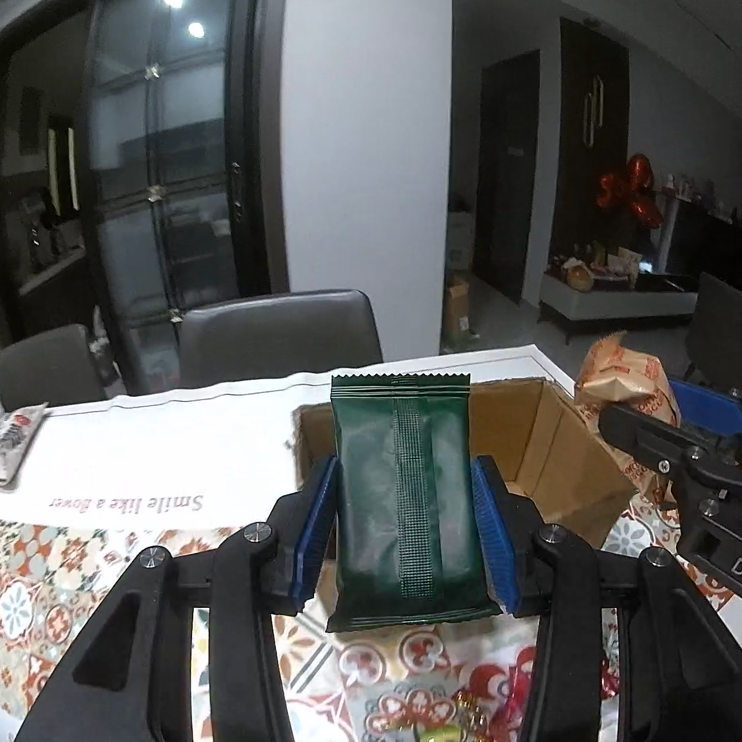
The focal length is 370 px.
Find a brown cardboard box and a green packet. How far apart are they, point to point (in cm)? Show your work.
Brown cardboard box: at (456, 292), depth ≈ 147.4 cm
Green packet: at (407, 551), depth ≈ 10.3 cm
Gap across the image ≈ 43.4 cm
Depth gap = 147.4 − 10.3 = 137.1 cm
Total distance = √(gap across the image² + depth gap²) = √(43.4² + 137.1²) = 143.8 cm
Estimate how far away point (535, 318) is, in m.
2.611
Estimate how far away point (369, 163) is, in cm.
110.3
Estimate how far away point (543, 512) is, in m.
0.350
